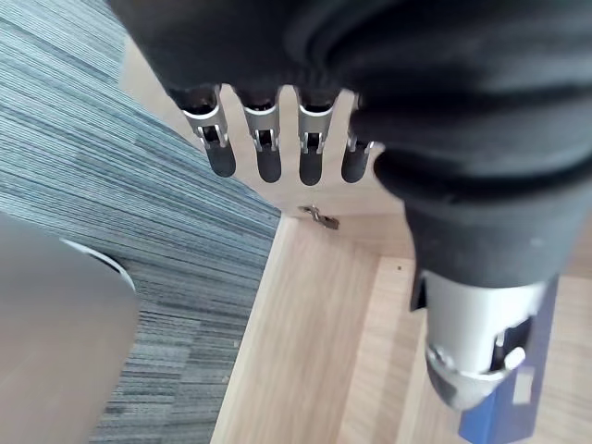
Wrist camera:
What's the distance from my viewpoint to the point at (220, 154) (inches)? 5.1 in
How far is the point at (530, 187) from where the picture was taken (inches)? 2.2 in
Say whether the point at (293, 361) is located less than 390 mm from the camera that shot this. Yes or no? No
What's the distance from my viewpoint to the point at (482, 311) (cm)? 7.7 cm
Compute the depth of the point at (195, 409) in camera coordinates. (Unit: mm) 634 mm
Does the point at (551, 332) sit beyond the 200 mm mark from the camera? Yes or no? Yes
